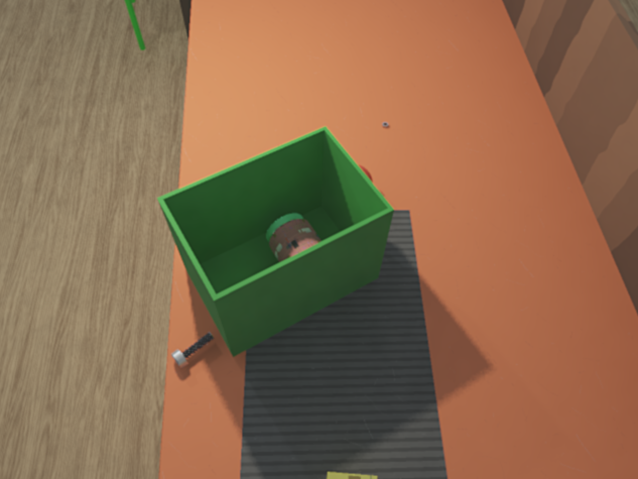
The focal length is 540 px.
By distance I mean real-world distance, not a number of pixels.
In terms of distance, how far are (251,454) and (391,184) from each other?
0.593 m

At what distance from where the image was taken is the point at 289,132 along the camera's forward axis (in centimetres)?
119.1

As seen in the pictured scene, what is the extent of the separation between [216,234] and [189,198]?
5.02 inches

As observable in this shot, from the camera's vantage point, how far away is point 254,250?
1022 millimetres

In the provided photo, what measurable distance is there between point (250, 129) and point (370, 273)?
456mm

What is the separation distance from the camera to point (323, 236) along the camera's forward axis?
1042mm

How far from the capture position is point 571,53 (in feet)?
3.726

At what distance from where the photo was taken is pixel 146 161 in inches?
86.19

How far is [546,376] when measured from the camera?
0.903 meters

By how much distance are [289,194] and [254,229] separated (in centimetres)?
9.7

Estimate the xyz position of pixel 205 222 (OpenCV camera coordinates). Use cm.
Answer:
(-19.4, -2.9, 91.4)

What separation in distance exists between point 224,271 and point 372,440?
397mm

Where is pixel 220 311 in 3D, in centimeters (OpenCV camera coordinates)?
(-14.0, 10.1, 75.8)

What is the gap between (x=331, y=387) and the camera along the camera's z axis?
886mm

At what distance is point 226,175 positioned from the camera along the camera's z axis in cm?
85.2

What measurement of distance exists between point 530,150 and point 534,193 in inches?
4.66

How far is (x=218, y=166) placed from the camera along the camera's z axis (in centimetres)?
113.5

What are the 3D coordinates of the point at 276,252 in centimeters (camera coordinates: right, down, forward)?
(-7.6, 2.3, 95.9)
